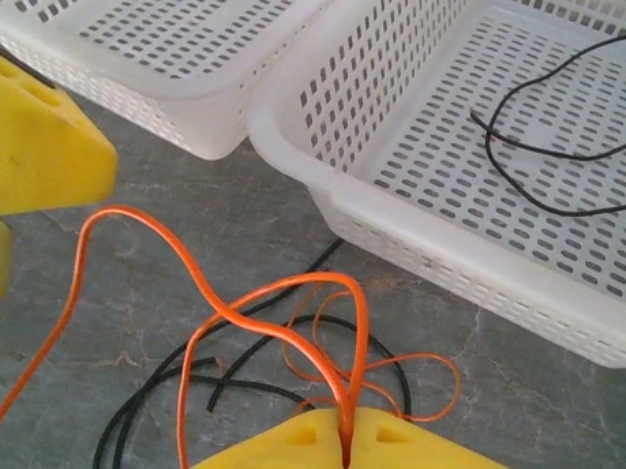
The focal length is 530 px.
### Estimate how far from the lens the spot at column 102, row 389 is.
The spot at column 102, row 389 sits about 29 centimeters away.

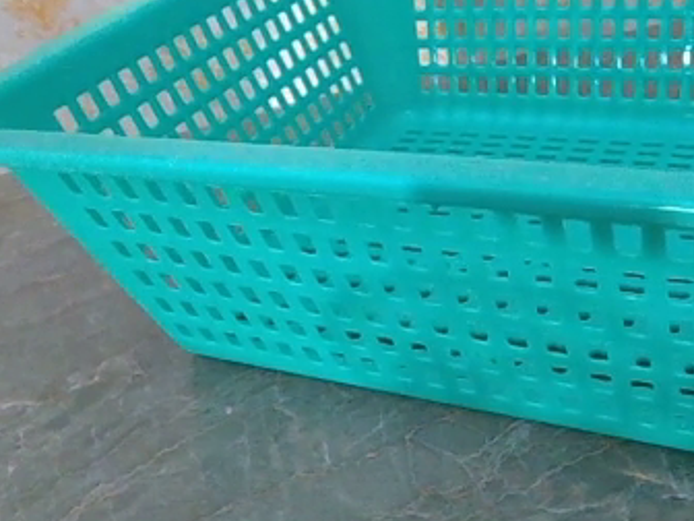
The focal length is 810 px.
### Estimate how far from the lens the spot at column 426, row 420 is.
The spot at column 426, row 420 sits about 25 centimeters away.

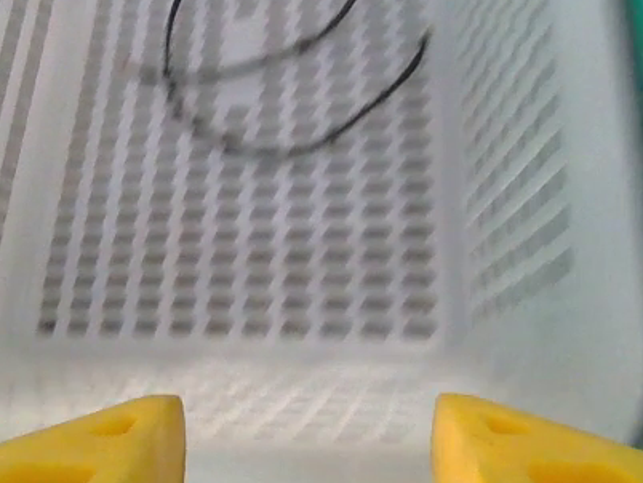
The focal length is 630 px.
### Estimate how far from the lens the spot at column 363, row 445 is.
The spot at column 363, row 445 sits about 14 centimeters away.

